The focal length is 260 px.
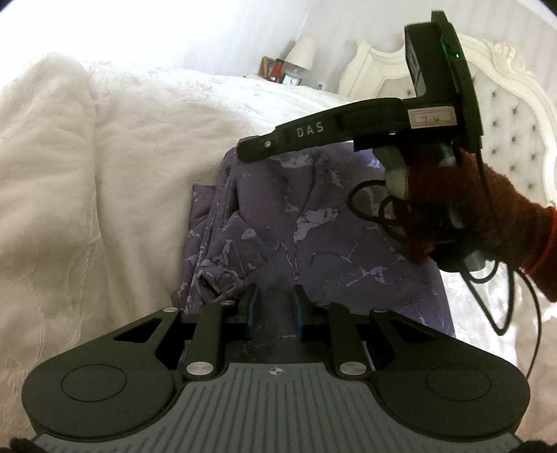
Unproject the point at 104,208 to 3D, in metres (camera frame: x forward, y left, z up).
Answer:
(0.188, 0.146, 0.022)

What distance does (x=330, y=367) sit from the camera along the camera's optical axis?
65 mm

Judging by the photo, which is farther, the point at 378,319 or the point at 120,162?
the point at 120,162

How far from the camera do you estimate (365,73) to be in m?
1.443

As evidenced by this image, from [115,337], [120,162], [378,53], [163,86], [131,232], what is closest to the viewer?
[115,337]

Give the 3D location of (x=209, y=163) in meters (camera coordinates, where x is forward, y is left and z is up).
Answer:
(0.323, 0.086, 0.091)

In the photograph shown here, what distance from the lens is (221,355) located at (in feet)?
0.226

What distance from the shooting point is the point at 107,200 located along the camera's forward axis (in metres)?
0.194

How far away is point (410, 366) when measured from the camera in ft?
0.187

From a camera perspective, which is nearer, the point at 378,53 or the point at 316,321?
the point at 316,321

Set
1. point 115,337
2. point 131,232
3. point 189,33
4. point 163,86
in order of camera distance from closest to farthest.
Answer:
point 115,337, point 131,232, point 163,86, point 189,33

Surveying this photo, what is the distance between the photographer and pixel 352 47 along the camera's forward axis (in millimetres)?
1469

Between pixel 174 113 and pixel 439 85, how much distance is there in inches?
16.88

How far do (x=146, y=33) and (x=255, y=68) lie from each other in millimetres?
856

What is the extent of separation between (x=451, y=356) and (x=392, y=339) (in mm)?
21

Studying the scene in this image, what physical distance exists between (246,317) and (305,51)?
1.979 metres

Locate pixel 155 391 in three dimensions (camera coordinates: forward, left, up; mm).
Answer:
(49, 29, -37)

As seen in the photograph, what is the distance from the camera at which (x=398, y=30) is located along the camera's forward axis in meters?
1.208

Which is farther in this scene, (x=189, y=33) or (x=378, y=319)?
(x=189, y=33)

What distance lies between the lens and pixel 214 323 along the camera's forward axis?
0.281ft

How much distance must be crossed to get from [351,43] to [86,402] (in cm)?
208.6

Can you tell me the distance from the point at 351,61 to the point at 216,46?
0.944m

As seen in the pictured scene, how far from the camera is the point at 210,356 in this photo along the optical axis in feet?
0.217
